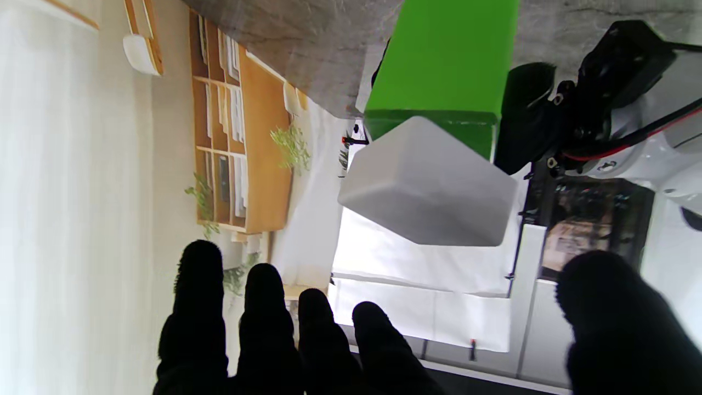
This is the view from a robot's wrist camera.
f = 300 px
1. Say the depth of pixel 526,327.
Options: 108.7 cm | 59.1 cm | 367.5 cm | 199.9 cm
367.5 cm
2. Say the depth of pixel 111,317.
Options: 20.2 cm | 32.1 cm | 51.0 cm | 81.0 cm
32.1 cm
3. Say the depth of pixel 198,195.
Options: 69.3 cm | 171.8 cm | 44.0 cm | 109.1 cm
44.0 cm
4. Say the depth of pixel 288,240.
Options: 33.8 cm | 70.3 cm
70.3 cm
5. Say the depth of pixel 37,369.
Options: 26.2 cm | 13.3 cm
26.2 cm
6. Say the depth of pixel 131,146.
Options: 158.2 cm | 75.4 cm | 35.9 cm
35.9 cm
